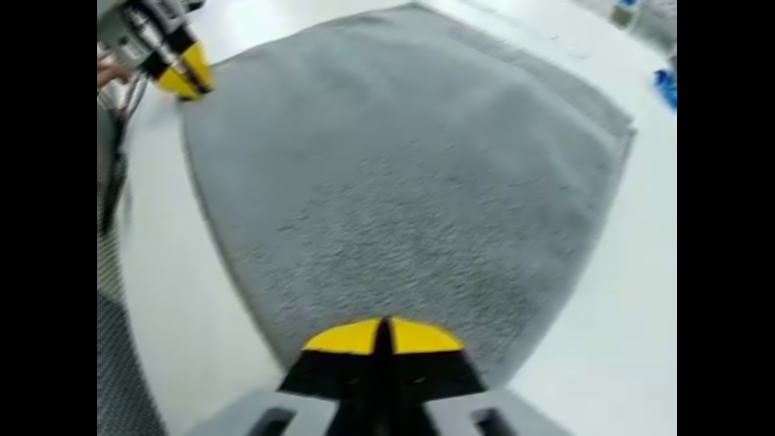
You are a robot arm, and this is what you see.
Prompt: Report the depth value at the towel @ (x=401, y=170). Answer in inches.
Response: 7.0

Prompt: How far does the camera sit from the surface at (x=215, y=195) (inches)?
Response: 6.4

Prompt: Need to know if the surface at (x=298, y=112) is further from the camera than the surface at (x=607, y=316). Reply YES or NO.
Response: YES.

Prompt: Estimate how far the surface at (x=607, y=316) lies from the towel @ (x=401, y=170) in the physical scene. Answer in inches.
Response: 6.0

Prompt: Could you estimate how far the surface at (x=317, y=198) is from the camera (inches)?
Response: 6.4

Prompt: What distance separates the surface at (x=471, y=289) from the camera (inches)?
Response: 5.4

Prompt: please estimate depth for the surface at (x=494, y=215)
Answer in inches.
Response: 6.3

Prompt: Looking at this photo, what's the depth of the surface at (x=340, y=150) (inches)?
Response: 7.2

